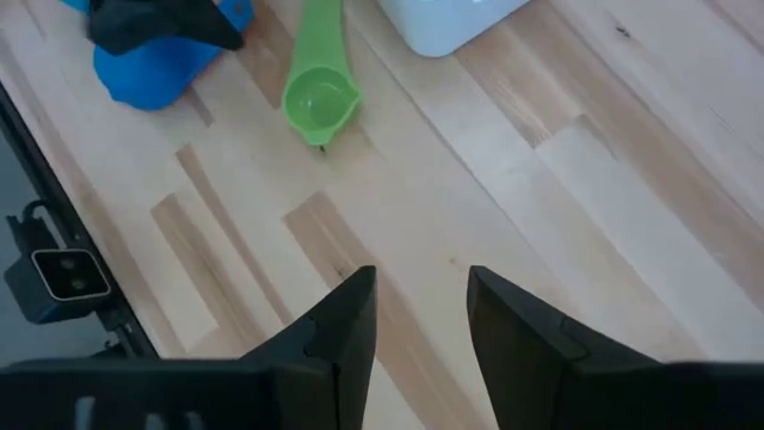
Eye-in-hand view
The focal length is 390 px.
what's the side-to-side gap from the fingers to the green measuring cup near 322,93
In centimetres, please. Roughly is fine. Left by 6 centimetres.
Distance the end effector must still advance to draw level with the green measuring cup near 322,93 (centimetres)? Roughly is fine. Around 20 centimetres.
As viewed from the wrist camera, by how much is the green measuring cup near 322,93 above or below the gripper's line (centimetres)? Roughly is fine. Up by 4 centimetres.
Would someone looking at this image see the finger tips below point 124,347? No.
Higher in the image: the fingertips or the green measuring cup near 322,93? The green measuring cup near 322,93.
